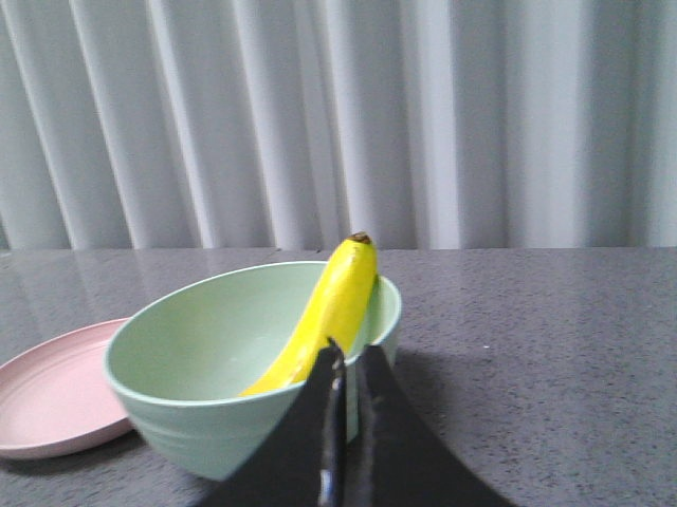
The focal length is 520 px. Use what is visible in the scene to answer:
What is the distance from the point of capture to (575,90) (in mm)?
593

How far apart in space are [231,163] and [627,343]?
582 mm

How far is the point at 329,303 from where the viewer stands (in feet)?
1.208

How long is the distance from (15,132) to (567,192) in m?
0.879

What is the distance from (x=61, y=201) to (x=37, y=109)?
6.17 inches

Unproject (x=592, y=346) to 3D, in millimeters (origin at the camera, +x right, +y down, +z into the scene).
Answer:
(210, 88, 437)

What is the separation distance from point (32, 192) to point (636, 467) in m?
0.980

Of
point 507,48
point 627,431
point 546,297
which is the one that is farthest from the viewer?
point 507,48

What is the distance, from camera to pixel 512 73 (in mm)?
631

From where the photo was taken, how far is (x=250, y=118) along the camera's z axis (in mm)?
764

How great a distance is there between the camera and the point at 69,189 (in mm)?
901

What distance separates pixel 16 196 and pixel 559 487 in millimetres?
982

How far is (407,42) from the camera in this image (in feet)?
2.145

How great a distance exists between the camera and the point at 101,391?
464 mm

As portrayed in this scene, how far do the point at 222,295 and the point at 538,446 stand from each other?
26.3 centimetres

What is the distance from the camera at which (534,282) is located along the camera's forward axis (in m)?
0.568

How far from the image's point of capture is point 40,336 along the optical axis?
61.0 centimetres

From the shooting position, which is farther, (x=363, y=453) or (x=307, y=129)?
(x=307, y=129)

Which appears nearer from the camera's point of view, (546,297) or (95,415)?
(95,415)

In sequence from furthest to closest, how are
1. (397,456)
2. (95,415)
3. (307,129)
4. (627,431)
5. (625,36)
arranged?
(307,129) → (625,36) → (95,415) → (627,431) → (397,456)

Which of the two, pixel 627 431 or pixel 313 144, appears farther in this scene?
pixel 313 144

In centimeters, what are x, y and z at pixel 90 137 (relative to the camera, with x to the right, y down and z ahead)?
(-41.6, -17.3, 86.1)

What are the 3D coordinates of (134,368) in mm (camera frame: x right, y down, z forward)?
(-143, 87, 359)
